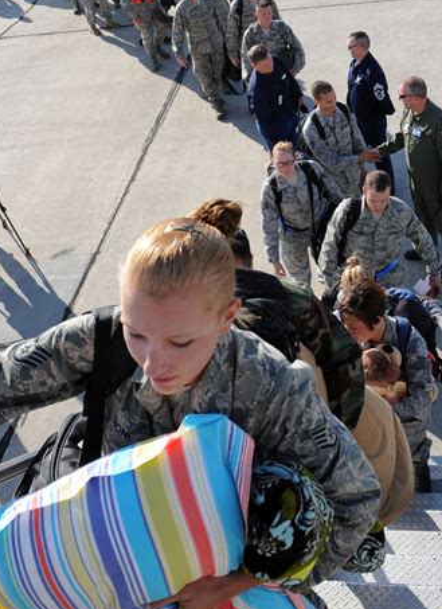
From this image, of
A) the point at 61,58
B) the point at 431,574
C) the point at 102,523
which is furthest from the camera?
the point at 61,58

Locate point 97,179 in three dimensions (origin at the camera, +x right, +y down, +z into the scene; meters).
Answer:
(-1.46, -1.48, 9.73)

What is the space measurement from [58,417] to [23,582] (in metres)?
4.71

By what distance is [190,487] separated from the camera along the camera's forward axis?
1623 millimetres

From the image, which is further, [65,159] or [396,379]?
[65,159]

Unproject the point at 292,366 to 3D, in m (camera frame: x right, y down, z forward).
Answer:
(0.16, 0.14, 1.89)

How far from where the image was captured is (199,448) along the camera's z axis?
1631mm

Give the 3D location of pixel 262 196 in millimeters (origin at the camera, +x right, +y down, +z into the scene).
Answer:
(327, -844, 6458)

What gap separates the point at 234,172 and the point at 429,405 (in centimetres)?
524

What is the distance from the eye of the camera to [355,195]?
7.46m

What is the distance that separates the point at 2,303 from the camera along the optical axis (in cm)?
790

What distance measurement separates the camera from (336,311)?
4.62 m

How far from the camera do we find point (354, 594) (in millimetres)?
3573

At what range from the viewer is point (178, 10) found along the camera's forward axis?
10.4 m

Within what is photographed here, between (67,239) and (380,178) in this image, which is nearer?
(380,178)

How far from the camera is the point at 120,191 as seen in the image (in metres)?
9.37

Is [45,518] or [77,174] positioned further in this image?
[77,174]

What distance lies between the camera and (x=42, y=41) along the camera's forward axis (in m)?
14.1

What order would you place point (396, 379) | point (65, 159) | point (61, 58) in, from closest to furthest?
1. point (396, 379)
2. point (65, 159)
3. point (61, 58)

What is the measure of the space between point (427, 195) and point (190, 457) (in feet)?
18.6

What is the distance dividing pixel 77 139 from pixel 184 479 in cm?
961

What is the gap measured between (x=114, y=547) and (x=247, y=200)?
720 centimetres

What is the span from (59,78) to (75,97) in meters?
0.86
